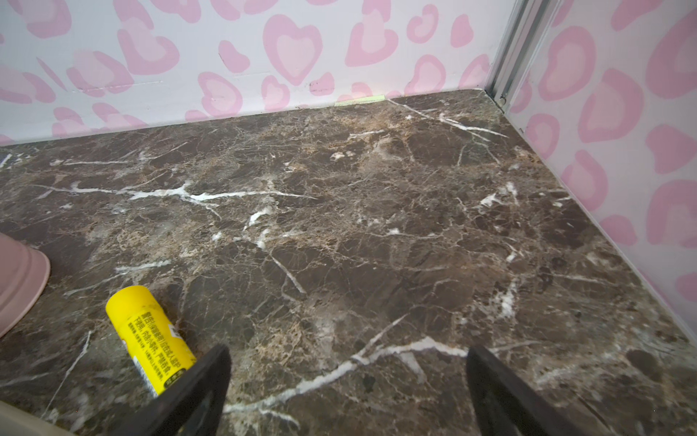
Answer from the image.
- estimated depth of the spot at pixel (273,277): 19.8 centimeters.
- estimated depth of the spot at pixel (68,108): 33.7 centimeters.
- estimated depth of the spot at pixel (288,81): 34.4 centimeters.
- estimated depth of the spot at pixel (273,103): 36.4 centimeters.
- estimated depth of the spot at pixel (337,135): 30.0 centimeters.
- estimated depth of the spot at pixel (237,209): 24.1 centimeters.
